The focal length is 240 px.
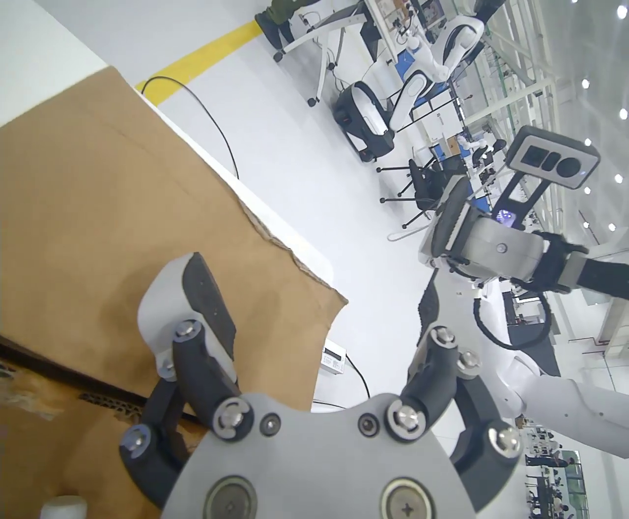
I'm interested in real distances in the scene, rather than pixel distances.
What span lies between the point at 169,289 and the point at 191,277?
0.037 ft

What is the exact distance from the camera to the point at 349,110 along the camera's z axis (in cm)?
211.5

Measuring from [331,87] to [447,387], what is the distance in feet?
9.379

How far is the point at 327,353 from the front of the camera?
4.097 ft

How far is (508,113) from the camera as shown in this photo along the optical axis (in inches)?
181.40

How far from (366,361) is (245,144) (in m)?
1.574

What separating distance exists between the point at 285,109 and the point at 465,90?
4932 mm

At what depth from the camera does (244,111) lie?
135.5 cm

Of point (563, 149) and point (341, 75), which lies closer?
point (563, 149)

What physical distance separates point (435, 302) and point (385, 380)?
1852 mm

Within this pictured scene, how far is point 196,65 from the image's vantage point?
1.160 metres

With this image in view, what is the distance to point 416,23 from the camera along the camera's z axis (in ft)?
4.830

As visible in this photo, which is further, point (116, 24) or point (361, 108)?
point (361, 108)

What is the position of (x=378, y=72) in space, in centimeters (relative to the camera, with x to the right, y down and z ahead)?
(80.2, -252.9, 307.8)

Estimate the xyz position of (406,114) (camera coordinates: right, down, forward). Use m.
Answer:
(0.805, -1.335, 2.120)

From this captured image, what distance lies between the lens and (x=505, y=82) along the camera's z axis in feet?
14.113

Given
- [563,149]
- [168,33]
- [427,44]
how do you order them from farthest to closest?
[427,44] > [168,33] > [563,149]

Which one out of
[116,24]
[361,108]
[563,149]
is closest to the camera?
[563,149]

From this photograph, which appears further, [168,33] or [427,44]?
[427,44]

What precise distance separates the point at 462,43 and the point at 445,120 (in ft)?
9.078

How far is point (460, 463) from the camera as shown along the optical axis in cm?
6.1

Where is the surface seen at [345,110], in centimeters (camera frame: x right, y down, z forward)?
(24.9, -137.2, 213.2)

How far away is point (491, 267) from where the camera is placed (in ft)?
0.632
